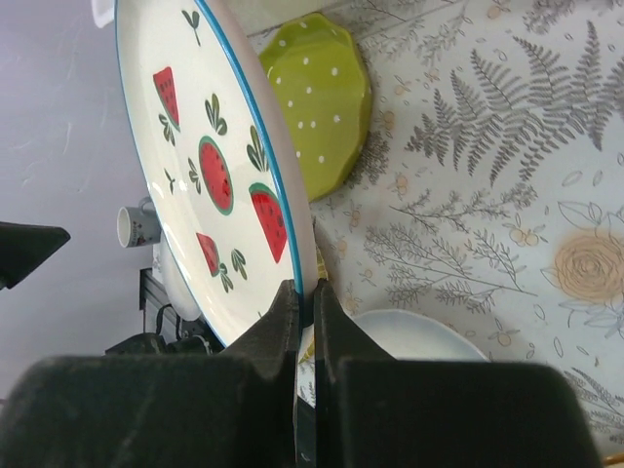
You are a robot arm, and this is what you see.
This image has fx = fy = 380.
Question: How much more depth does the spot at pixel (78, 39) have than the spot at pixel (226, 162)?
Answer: 18.7 inches

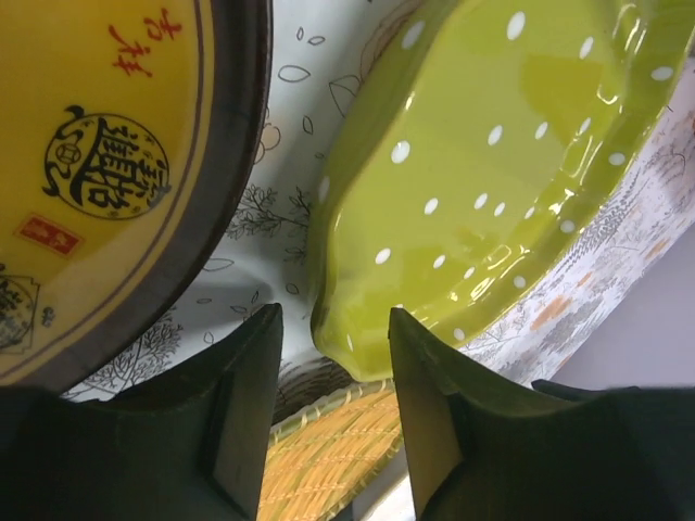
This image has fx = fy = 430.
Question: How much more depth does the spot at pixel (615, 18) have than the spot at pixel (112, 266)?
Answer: 2.4 inches

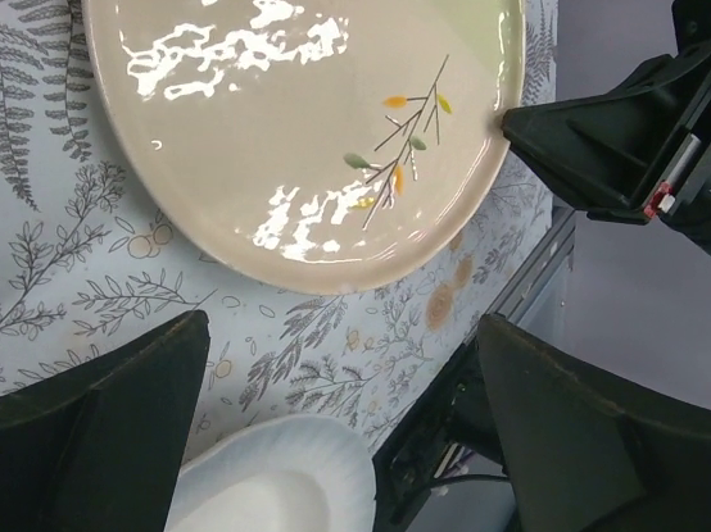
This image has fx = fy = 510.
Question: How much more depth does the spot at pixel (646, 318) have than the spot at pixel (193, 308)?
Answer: 16.4 inches

